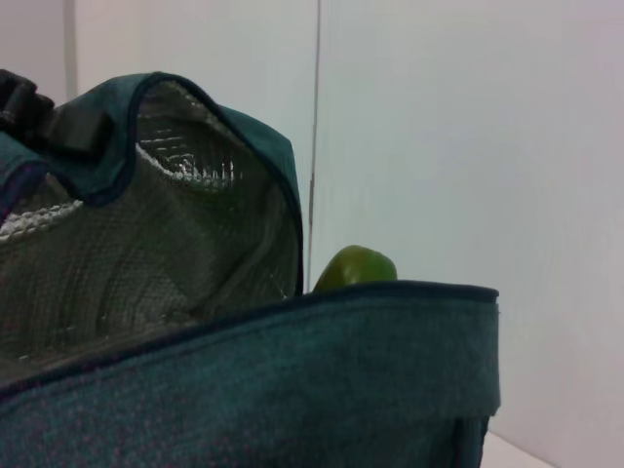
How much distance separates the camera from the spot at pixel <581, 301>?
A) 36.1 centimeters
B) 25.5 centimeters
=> A
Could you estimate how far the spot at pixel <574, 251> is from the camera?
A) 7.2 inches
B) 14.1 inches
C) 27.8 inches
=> B
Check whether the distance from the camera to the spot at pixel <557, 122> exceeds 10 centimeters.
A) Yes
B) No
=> A
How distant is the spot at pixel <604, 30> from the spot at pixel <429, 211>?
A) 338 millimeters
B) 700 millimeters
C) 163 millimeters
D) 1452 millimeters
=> C
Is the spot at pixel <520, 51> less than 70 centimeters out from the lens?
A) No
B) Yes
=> B
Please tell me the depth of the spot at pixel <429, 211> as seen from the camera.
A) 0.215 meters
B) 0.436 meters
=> B
